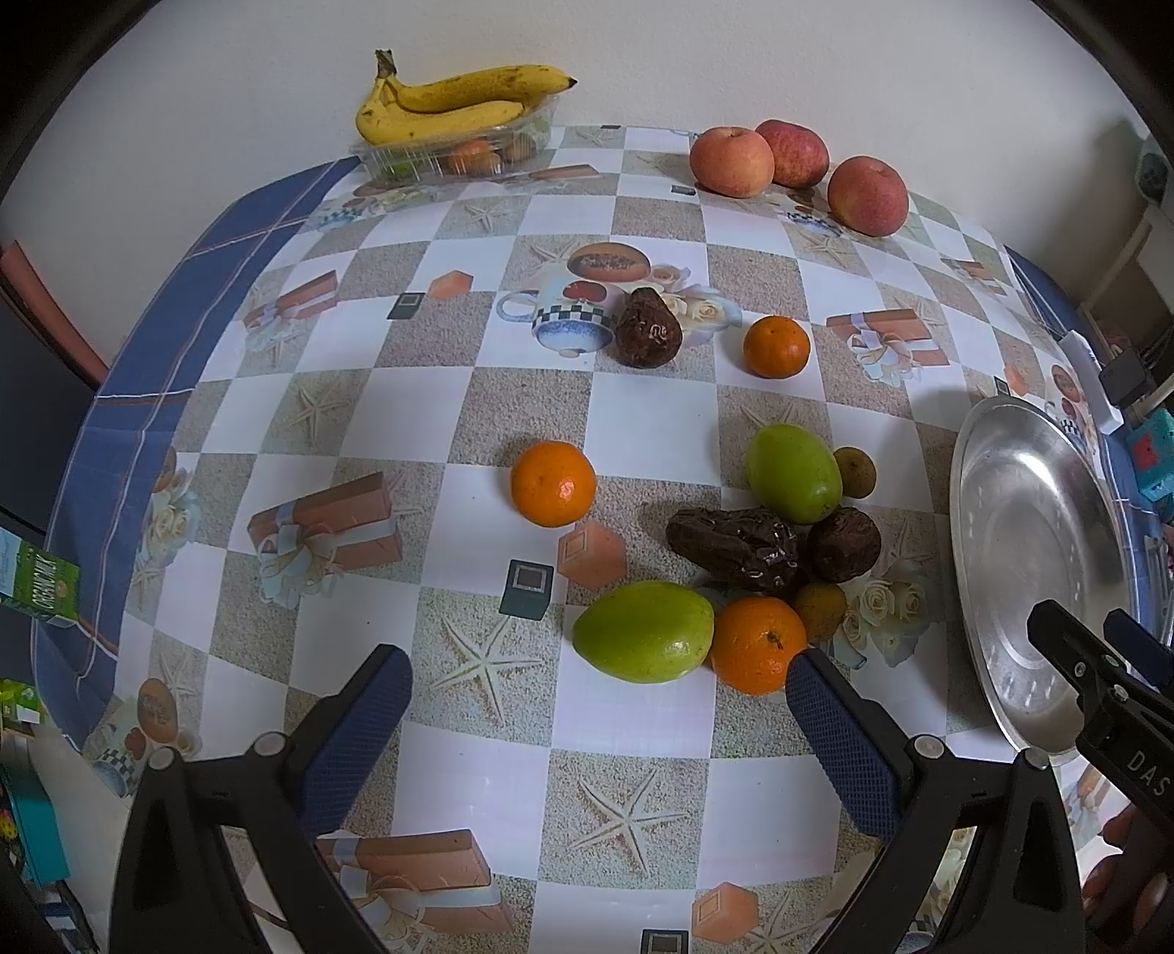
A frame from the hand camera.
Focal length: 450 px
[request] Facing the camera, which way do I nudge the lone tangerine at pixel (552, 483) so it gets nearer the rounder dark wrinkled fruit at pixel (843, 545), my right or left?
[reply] Left.
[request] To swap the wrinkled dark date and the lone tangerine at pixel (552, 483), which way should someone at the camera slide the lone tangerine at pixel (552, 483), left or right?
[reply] Right.
